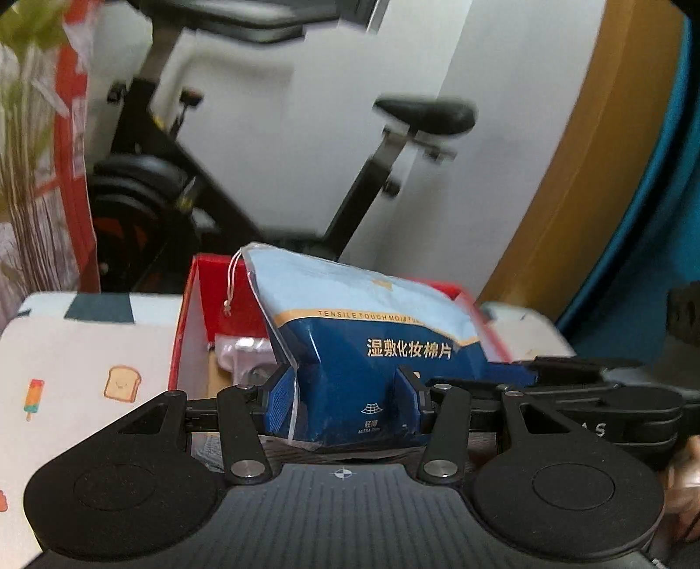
1. Is the white tablecloth near (83, 363) at less than 500 mm from the camera? Answer yes or no.
Yes
2. Estimate how far the exercise bike near (183, 174) lies from the white tablecloth near (83, 363) in the physical scene. (in millimetres)
Roughly 501 mm in a straight line.
3. Check which of the exercise bike near (183, 174) and the surface at (71, 204) is farther from the camera.
The exercise bike near (183, 174) lies farther out.
4. Am I right that the surface at (430, 177) is closer to the camera than the surface at (445, 148), or not? Answer yes or no.
No
5. Depth order question: does the surface at (140, 177) come after the surface at (486, 244) going away from the camera? Answer yes or no.
No
6. Which sits closer to the camera, the surface at (98, 289) or the surface at (92, 408), in this frame?
Looks like the surface at (92, 408).
